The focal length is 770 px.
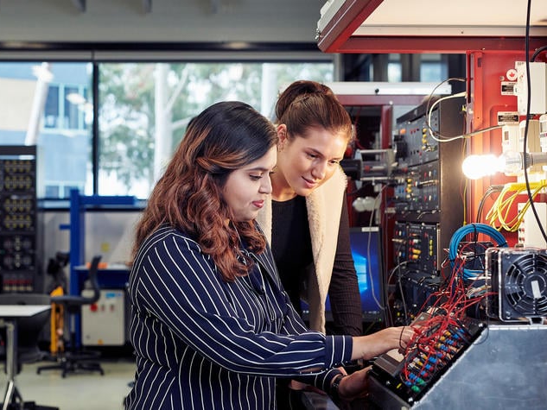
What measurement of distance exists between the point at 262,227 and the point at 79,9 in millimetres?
7204

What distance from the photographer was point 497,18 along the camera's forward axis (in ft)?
7.07

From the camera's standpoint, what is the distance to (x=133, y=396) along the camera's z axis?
1553 millimetres

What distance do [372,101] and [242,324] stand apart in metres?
2.64

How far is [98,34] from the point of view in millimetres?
8664

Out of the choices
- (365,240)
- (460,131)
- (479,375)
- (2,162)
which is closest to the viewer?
(479,375)

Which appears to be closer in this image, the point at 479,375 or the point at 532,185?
the point at 479,375

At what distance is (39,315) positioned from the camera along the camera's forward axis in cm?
537

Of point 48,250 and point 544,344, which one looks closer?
point 544,344

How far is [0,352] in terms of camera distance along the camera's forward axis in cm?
546

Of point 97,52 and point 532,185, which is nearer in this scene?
point 532,185

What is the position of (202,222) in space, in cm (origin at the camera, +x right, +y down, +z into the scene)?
(-14, 3, 147)

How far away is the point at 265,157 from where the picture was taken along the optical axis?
1.52 metres

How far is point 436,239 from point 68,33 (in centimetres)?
686

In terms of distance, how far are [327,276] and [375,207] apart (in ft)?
5.06

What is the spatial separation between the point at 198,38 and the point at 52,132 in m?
2.02

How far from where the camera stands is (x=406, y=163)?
3246 mm

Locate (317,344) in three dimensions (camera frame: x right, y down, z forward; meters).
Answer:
(0.08, 0.26, 1.46)

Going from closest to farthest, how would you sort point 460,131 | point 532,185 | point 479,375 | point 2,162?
point 479,375 < point 532,185 < point 460,131 < point 2,162

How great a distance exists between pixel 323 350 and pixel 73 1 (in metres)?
7.68

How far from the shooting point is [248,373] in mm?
1429

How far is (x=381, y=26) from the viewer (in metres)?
2.24

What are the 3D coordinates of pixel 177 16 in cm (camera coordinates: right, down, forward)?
(-108, -213, 871)
